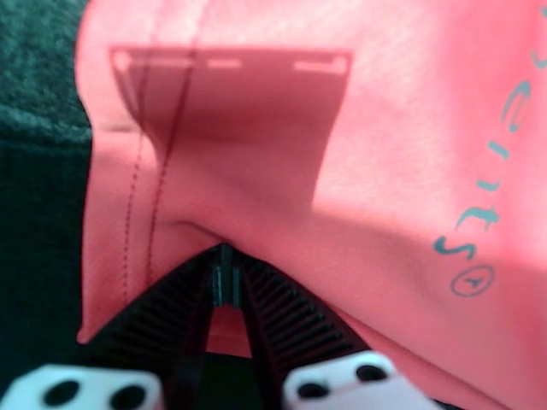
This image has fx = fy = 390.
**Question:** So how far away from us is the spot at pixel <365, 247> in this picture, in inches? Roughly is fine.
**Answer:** 5

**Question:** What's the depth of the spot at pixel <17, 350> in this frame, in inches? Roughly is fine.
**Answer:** 6

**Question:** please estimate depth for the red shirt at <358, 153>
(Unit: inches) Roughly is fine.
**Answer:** 5

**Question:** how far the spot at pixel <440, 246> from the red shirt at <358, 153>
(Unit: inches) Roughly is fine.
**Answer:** 2

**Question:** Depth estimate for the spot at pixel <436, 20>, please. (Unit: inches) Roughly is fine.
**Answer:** 4

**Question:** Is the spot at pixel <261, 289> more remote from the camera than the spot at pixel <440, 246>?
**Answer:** no

